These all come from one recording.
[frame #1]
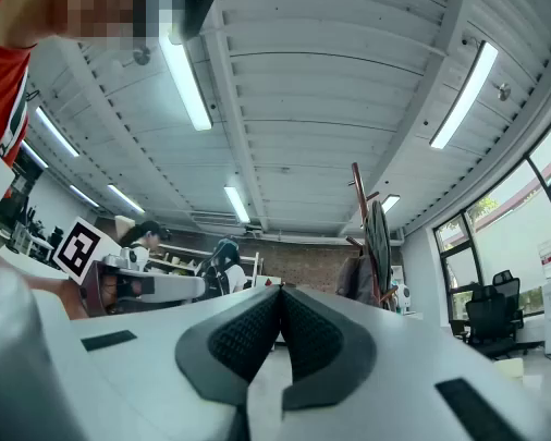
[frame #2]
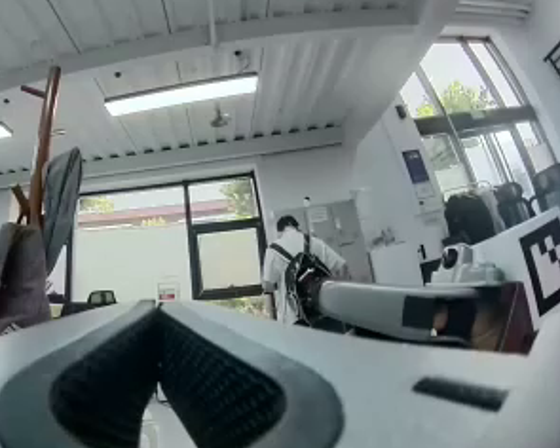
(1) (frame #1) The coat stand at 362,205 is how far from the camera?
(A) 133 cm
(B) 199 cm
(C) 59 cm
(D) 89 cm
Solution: (C) 59 cm
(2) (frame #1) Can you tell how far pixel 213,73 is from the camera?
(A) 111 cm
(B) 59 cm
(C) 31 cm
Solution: (A) 111 cm
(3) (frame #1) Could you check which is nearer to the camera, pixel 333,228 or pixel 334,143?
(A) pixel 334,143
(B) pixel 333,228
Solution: (A) pixel 334,143
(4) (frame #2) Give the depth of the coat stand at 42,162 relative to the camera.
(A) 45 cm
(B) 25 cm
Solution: (A) 45 cm
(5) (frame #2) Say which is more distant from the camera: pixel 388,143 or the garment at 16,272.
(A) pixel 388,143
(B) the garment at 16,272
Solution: (A) pixel 388,143
